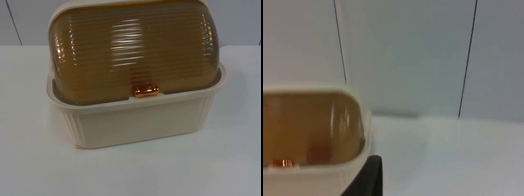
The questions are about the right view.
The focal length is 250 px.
camera depth of the lid near x=308, y=126:
54.8 cm
the point at x=369, y=100/the point at x=481, y=163 closer to camera:
The point at x=481, y=163
the point at x=397, y=184 depth:
63.1 cm
Distance (the lid near x=308, y=126, the point at x=321, y=20):
38.1 cm
